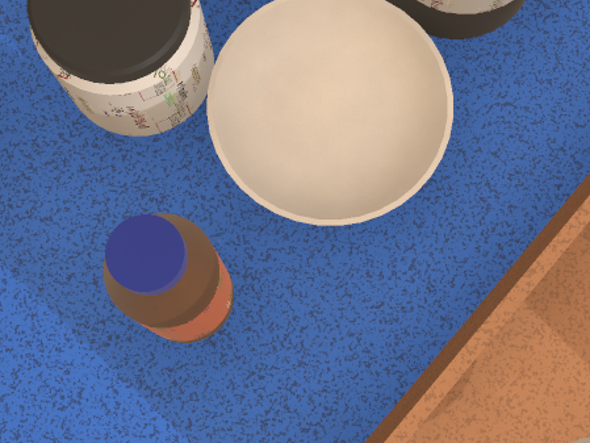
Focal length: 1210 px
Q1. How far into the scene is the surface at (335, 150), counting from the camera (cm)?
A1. It's roughly 62.5 cm from the lens.

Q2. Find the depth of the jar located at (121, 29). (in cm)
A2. Estimated at 53.5 cm.

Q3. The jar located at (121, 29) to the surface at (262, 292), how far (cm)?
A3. Straight line: 15.7 cm.

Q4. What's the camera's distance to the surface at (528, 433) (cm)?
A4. 60.0 cm.

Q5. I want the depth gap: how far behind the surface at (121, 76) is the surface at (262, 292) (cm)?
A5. Close to 8.2 cm.

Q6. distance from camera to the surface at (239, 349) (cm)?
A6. About 61.3 cm from the camera.

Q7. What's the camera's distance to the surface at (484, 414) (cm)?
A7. I'd estimate 60.2 cm.

